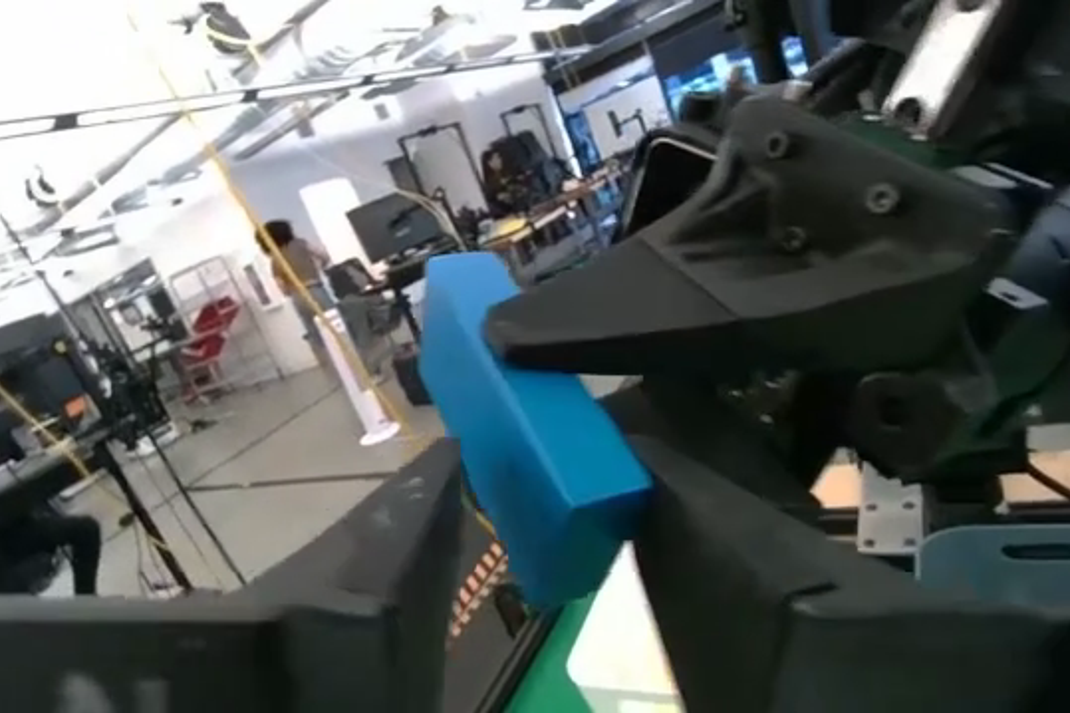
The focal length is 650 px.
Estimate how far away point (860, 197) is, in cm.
11.2
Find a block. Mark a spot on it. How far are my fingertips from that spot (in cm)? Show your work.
Where the fingertips would meet: at (541, 476), depth ≈ 11.0 cm
Block: at (525, 441), depth ≈ 9.5 cm
Forward = object depth - fingertip depth = 9.5 - 11.0 = -1.5 cm
Right of the fingertips ≈ -0.4 cm
Down from the fingertips ≈ -0.8 cm
Straight-line distance = √(forward² + right² + down²) = √((-1.5)² + (-0.4)² + (-0.8)²) = 1.7 cm
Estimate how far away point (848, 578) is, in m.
0.061
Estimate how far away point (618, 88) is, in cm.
560.1
